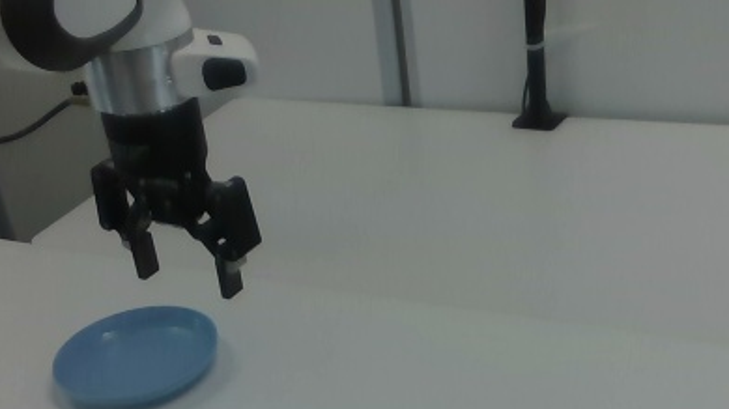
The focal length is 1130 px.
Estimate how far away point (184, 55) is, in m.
0.825
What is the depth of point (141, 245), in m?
0.965
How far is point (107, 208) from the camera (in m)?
0.948
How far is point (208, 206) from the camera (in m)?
0.919
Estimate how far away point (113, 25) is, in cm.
75.2
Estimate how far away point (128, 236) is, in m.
0.954
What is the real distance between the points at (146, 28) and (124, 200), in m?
0.193
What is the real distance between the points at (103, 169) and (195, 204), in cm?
9.6
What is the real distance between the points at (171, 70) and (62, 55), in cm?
10.6
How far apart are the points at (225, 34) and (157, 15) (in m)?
0.077
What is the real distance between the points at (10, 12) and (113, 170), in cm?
23.4
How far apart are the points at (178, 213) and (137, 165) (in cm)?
5.3
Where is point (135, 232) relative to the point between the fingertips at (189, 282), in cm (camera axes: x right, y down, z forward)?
-4.3, -4.1, -1.4
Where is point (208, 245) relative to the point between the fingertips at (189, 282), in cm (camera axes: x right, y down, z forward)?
2.4, -2.6, -5.6
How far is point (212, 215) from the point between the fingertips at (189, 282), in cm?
7.1
